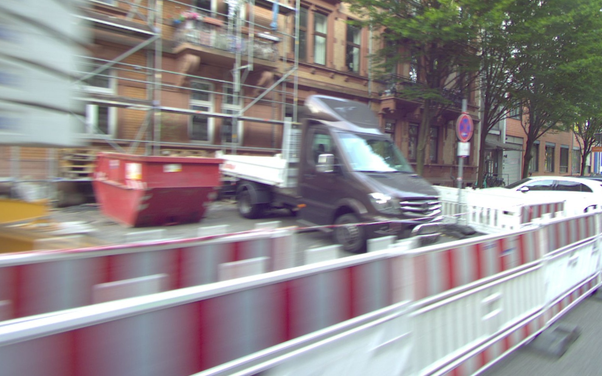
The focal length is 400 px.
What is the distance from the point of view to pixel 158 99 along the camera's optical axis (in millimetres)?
11473

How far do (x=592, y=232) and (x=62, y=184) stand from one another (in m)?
11.7

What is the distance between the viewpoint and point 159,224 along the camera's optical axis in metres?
8.57

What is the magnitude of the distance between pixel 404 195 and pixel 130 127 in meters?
8.90

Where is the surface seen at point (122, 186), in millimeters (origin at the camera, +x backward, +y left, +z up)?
(-8395, 3739, 36)

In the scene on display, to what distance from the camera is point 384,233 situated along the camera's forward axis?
657 centimetres

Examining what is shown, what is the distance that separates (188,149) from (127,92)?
2412 mm

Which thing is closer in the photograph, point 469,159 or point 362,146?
point 362,146

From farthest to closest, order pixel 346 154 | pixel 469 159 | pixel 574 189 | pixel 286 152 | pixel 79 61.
pixel 469 159 → pixel 574 189 → pixel 286 152 → pixel 346 154 → pixel 79 61

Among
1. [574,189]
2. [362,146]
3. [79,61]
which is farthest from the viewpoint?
[574,189]

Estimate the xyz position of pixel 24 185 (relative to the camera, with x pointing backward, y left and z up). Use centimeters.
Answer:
(-1027, 705, 8)

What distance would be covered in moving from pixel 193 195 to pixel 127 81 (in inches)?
218

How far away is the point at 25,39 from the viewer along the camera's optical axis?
8.80 feet

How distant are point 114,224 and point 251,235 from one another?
3.05 m

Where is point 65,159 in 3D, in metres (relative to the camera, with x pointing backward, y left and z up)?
(-10.22, 5.99, 0.72)

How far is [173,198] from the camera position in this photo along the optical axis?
26.8ft

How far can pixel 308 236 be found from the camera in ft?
27.2

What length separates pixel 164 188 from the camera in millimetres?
7843

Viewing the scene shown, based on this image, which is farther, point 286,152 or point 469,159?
point 469,159

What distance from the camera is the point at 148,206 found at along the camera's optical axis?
8024mm

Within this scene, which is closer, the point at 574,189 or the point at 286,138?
the point at 286,138

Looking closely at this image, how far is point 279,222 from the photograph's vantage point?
9586 mm

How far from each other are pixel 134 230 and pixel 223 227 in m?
1.74
